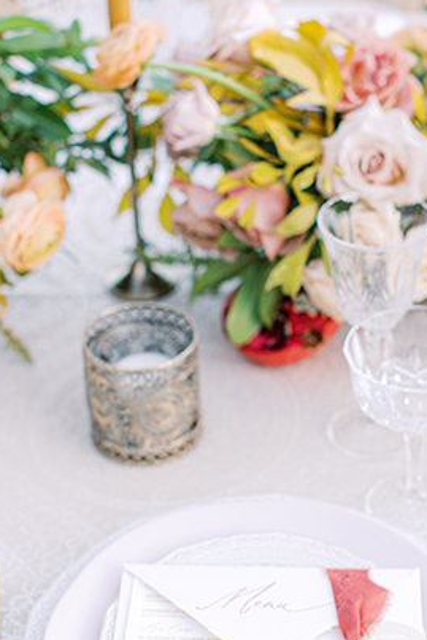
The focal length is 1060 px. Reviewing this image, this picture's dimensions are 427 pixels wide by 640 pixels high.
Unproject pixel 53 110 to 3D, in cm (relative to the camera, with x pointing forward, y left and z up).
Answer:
(100, 15, 20)

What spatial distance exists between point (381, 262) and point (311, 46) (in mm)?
216

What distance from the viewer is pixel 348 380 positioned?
1.00 m

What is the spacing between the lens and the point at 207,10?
4.10ft

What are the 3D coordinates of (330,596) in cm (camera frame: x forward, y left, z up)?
(70, -8, -18)

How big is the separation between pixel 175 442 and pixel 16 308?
302mm

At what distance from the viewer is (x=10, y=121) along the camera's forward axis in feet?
3.19

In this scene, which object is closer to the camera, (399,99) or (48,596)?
(48,596)

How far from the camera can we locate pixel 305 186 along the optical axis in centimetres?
90

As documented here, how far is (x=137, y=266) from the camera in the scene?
3.69ft

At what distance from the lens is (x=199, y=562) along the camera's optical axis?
75 centimetres

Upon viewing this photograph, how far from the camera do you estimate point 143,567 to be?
73 cm

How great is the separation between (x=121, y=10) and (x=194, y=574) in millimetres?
534

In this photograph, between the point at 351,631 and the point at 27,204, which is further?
the point at 27,204

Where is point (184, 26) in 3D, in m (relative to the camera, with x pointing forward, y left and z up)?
(1.20, 0.03, 0.33)

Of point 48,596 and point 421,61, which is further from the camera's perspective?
point 421,61

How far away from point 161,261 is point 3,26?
264 millimetres

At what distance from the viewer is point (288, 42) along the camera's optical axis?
0.91 m

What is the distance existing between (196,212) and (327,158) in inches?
5.5

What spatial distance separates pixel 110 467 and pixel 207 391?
132 millimetres

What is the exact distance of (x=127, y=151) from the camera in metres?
1.03
